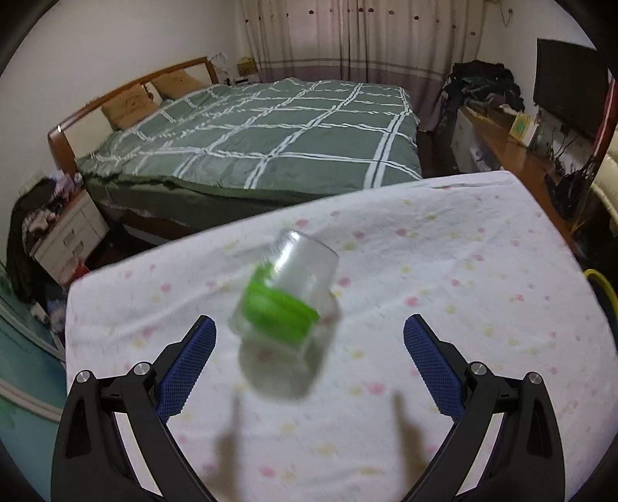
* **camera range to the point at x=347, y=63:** 201 centimetres
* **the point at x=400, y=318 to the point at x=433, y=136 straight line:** 281 centimetres
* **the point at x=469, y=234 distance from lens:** 20 centimetres
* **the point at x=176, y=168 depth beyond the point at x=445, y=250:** 56 centimetres
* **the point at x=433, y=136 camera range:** 217 centimetres
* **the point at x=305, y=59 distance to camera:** 211 centimetres
